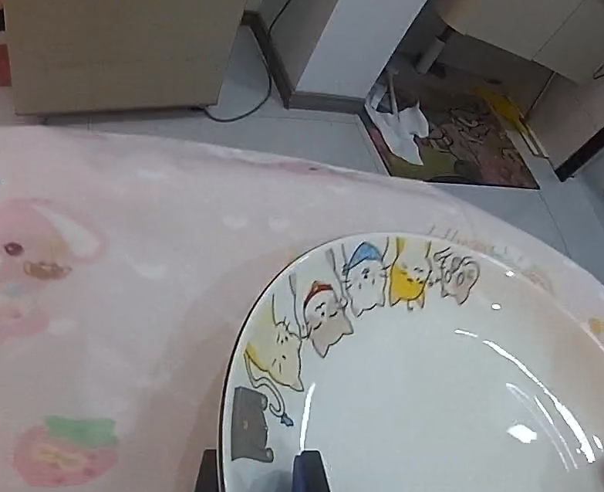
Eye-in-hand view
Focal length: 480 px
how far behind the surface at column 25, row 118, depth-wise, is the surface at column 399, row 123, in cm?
47.2 cm

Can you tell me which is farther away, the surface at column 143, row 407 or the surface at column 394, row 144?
The surface at column 394, row 144

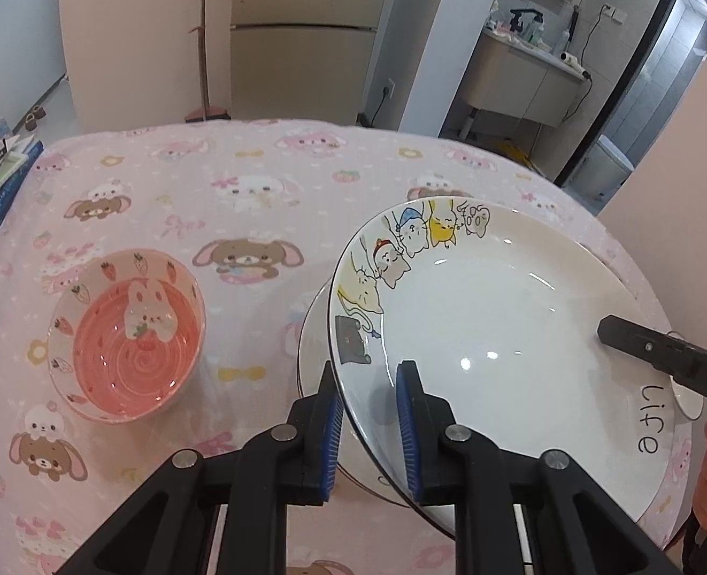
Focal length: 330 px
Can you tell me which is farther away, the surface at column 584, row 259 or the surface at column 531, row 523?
The surface at column 584, row 259

